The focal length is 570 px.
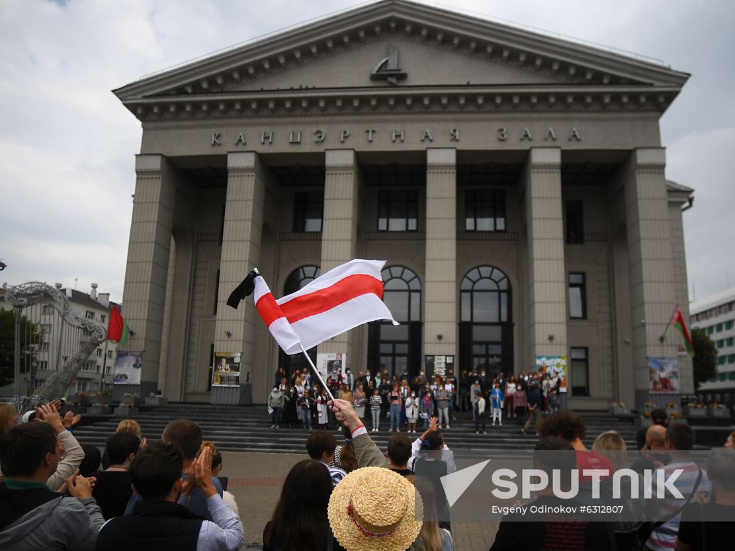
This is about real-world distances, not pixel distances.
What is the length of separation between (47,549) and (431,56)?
92.8 feet

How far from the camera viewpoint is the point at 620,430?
2116cm

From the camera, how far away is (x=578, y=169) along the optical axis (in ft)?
95.5

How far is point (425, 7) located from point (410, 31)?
50.2 inches

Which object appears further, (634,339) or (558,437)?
(634,339)

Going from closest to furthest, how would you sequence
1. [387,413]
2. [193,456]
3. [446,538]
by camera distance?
[446,538] → [193,456] → [387,413]

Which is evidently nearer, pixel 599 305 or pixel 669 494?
pixel 669 494

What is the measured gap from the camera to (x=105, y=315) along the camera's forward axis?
76624 millimetres

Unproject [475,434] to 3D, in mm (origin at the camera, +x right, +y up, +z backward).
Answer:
(3773, -5554, -19808)

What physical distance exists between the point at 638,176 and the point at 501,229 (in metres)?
7.58

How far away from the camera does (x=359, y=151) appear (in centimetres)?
2750

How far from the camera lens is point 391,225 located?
31974mm

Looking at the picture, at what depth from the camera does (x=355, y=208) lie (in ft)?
92.2

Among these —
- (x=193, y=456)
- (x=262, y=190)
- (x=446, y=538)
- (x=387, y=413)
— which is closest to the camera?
(x=446, y=538)

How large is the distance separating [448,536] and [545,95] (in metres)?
26.1

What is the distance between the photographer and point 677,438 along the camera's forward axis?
17.1ft

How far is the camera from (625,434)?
2076 centimetres

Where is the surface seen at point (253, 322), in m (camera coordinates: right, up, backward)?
(-5.57, -2.29, -27.90)

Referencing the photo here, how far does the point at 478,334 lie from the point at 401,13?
1659 cm

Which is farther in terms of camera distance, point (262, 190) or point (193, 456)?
point (262, 190)

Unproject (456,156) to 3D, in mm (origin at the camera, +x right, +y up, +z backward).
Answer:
(4315, 5749, -27428)

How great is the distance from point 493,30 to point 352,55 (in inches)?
274

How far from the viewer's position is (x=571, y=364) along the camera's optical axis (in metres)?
29.3
